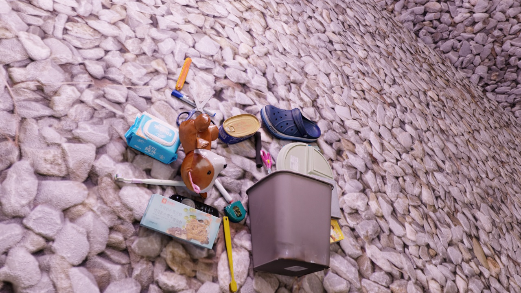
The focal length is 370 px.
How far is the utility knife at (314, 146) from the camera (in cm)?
128.6
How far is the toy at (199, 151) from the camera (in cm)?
94.0
